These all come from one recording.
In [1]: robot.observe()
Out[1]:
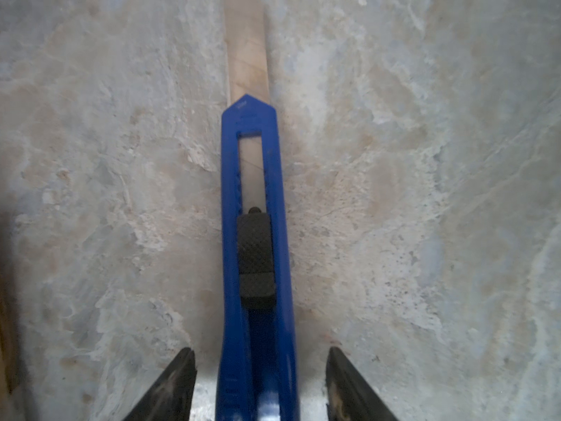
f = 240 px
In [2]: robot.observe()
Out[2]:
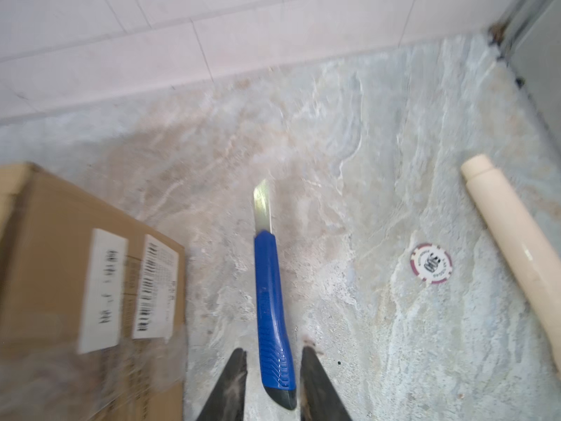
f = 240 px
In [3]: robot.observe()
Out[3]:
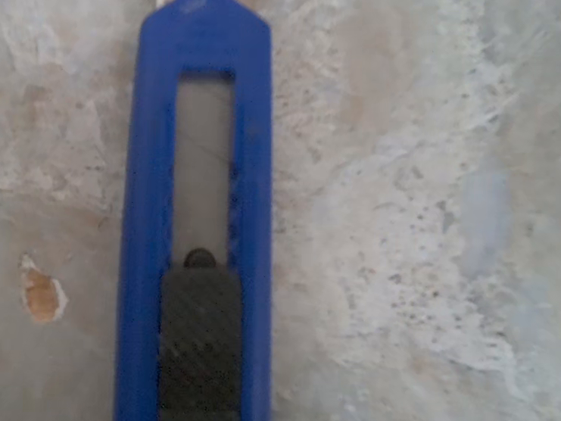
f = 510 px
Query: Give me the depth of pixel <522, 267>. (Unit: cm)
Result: It's roughly 11.4 cm from the lens.
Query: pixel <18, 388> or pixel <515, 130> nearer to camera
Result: Pixel <18, 388> is closest.
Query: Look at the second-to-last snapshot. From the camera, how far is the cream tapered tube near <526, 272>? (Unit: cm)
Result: Maybe 23.0 cm.
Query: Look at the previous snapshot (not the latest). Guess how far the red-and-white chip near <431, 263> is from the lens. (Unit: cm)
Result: The depth is 25.9 cm.
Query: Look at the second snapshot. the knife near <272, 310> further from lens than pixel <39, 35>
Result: no
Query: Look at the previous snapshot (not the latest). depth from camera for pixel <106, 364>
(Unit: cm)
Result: About 13.9 cm.
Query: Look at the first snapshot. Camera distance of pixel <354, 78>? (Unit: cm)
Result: Around 11.3 cm.
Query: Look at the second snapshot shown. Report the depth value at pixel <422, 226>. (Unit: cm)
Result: It's 27.8 cm away.
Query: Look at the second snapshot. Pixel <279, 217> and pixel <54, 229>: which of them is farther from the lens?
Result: Pixel <279, 217> is the farther one.
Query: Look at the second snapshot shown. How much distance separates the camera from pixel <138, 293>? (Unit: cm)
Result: Roughly 18.1 cm.
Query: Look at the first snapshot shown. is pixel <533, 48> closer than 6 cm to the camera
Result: no
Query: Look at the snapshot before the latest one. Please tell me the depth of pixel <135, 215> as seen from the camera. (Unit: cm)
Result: It's 31.3 cm away.
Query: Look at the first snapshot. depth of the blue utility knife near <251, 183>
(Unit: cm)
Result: 9.9 cm or so.
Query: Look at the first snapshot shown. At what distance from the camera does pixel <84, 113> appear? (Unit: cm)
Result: Estimated at 10.4 cm.
